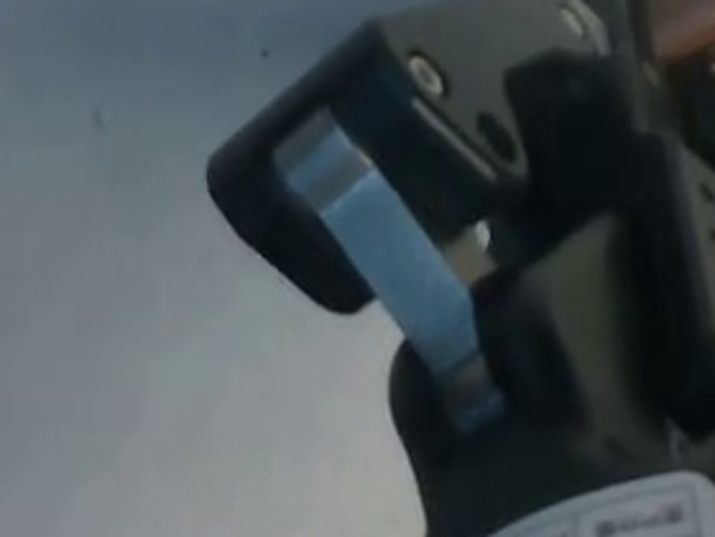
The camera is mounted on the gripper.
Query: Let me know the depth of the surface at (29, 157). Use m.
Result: 0.313 m.
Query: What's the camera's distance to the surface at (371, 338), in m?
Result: 0.361 m.
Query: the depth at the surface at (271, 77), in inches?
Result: 12.3 in.
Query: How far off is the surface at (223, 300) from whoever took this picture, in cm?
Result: 34.6 cm.
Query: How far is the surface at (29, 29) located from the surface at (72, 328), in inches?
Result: 3.0 in.
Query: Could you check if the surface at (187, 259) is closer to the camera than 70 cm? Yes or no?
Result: Yes.
